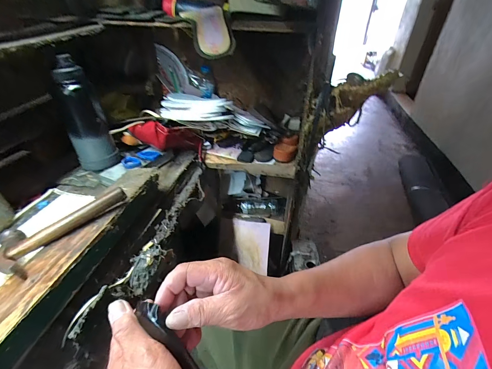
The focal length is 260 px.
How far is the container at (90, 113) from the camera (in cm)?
60.5
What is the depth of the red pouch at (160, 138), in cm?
70.8
